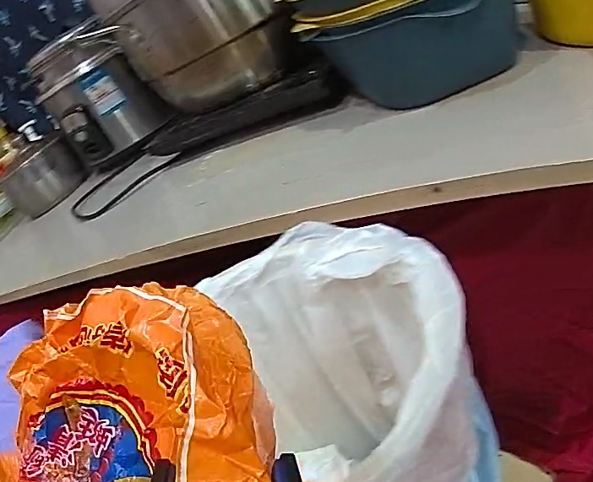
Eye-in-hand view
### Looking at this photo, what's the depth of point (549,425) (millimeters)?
579 millimeters or so.

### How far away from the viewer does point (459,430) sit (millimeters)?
Roughly 238 millimeters.

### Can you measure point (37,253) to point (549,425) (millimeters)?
I get 756 millimeters.

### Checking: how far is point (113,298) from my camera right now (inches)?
About 5.4 inches.

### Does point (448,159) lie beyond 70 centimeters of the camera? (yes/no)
No.

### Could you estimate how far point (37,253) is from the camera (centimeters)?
Depth: 72.0 centimeters.

